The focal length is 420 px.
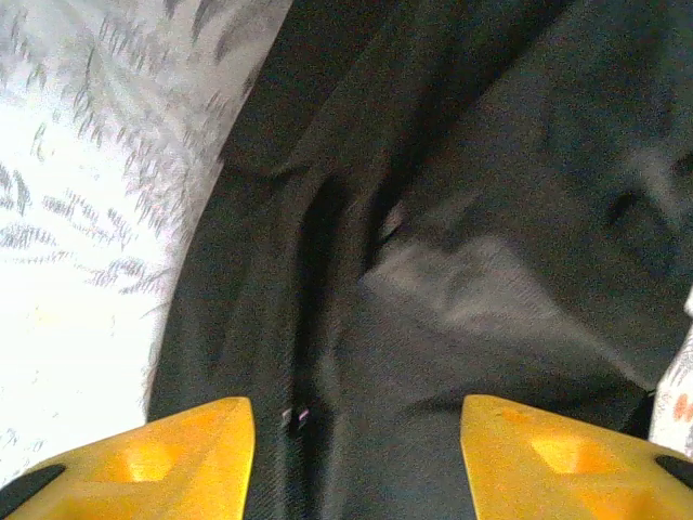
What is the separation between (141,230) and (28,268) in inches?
1.79

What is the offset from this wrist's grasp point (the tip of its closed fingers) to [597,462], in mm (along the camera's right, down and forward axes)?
(38, -2, -26)

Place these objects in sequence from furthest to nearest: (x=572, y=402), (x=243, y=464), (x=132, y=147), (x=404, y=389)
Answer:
(x=572, y=402) → (x=132, y=147) → (x=404, y=389) → (x=243, y=464)

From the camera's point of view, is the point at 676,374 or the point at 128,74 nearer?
the point at 128,74

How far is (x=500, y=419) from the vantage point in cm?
7.6

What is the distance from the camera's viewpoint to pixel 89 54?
172mm

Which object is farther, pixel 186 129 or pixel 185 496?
pixel 186 129

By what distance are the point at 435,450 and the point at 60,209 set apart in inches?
7.34

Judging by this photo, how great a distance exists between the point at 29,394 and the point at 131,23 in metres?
0.17

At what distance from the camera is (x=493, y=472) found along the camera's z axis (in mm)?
74

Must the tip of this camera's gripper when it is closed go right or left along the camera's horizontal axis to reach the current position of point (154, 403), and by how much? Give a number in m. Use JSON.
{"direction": "left", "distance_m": 0.096}

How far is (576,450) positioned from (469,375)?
10.8cm

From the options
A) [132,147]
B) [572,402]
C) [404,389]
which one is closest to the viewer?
[404,389]

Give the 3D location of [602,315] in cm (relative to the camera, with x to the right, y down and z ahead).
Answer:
(9.8, 2.1, 16.3)

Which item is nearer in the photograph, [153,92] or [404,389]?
[404,389]

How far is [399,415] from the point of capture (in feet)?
0.55

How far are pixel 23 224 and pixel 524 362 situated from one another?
0.723 ft

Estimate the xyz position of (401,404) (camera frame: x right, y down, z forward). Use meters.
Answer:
(0.020, 0.056, 0.165)

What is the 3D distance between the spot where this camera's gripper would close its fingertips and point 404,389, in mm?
74

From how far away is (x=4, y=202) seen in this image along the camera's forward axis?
166 mm

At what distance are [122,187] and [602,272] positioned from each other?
20.2 cm

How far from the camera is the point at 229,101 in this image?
0.20 m

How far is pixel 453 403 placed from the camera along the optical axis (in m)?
0.18

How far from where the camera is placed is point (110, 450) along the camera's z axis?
0.07 meters

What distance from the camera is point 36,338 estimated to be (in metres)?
0.18

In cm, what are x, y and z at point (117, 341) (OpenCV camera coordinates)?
(-10.8, 3.8, 19.4)

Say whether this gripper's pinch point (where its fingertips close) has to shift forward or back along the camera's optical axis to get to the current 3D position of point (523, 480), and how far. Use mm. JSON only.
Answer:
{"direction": "back", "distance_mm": 32}
